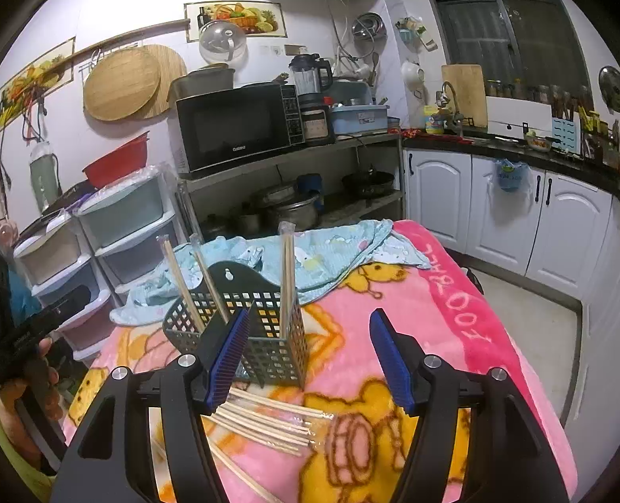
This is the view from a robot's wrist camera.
[request] For the point at (231, 302) and the point at (495, 170), which is farther from the camera?
A: the point at (231, 302) B: the point at (495, 170)
[reply] B
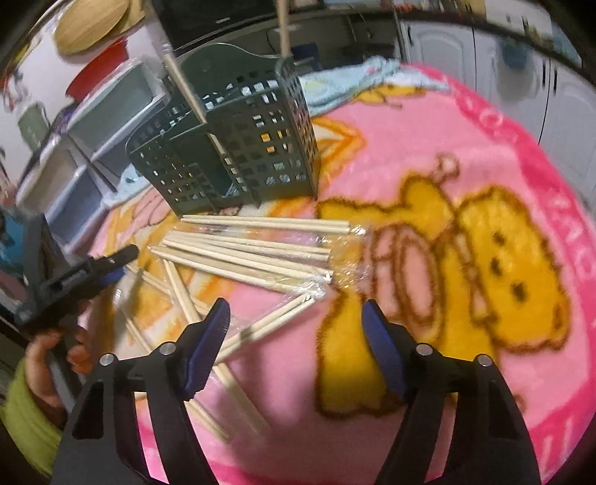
[request] For the point at (428, 272) and the point at (323, 97), which is farther from the camera?
A: the point at (323, 97) B: the point at (428, 272)
[reply] A
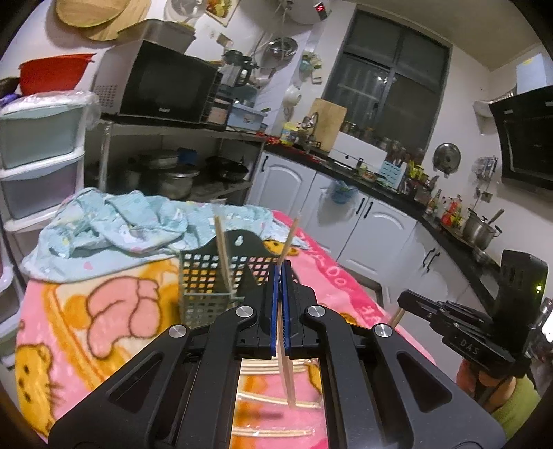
[request] For the point at (182, 132) and the point at (367, 162), which is farther from the camera?
A: the point at (182, 132) B: the point at (367, 162)
[reply] B
